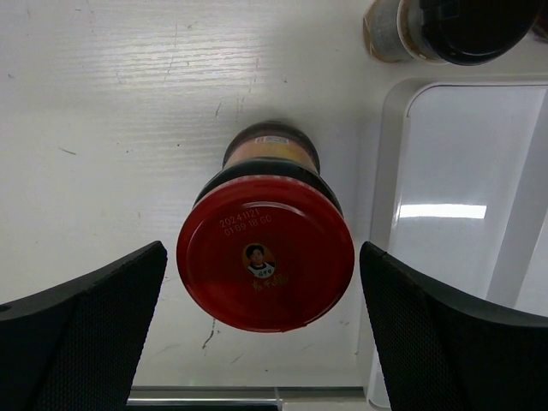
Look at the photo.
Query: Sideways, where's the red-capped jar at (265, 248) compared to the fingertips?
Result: 0.003 m right
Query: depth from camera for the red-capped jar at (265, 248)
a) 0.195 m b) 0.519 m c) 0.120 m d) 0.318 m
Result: c) 0.120 m
